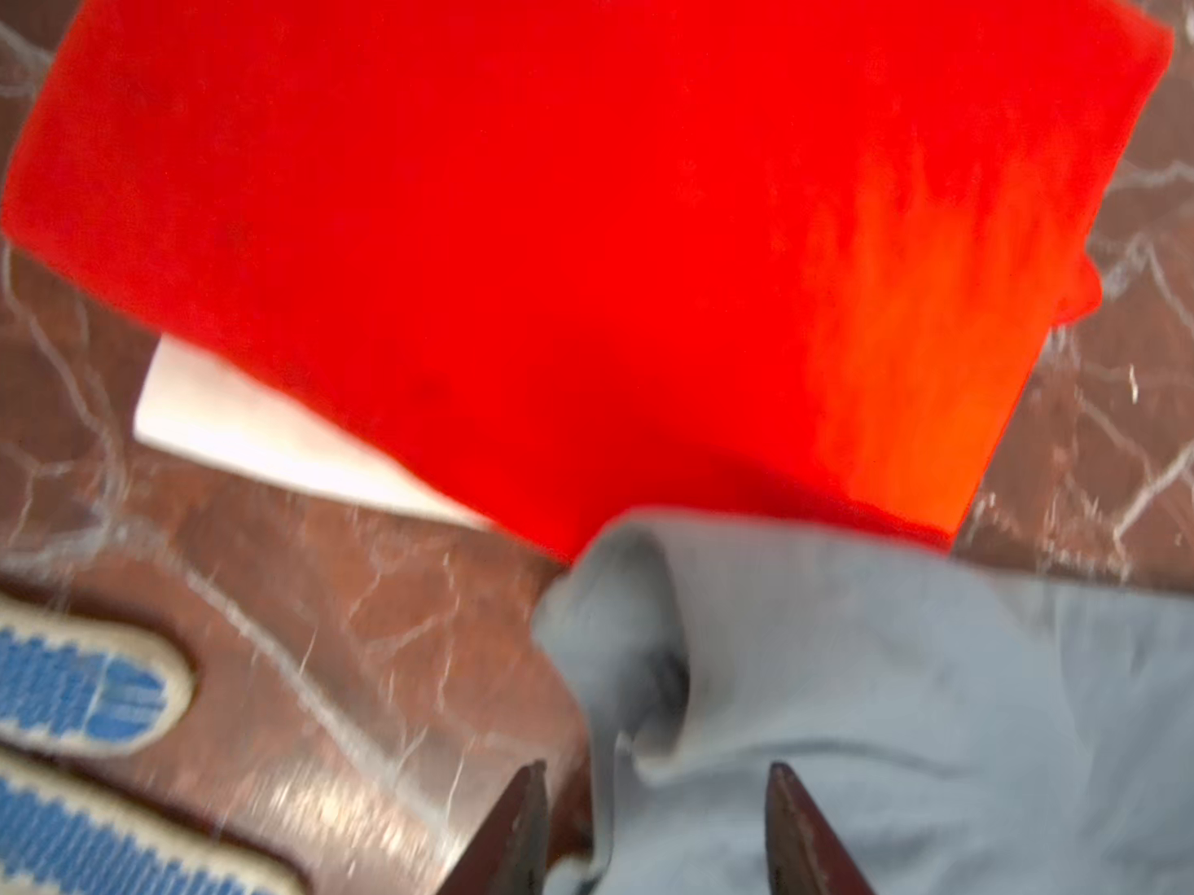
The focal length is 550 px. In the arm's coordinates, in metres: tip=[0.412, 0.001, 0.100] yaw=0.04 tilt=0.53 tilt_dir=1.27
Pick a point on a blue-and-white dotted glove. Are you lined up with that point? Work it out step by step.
Blue-and-white dotted glove: at (30, 877)
Spot straight below the gripper: (597, 658)
Gap right in the image: about -0.154 m
Gap up in the image: about -0.046 m
Image right, in the arm's axes = (cos(yaw), sin(yaw)) = (cos(0.04), sin(0.04)) = (0.999, 0.040)
Image up, in the arm's axes = (-sin(yaw), cos(yaw)) = (-0.040, 0.999)
Move = gap right * image right + gap up * image up = -0.154 * (0.999, 0.040) + (-0.046) * (-0.040, 0.999) = (-0.152, -0.052) m
Goal = tip + move = (0.412, 0.001) + (-0.152, -0.052) = (0.260, -0.051) m
Length of the move = sqrt((-0.152)^2 + (-0.052)^2) = 0.161 m
Lined up (within 0.02 m)? 0.161 >= 0.02, so no
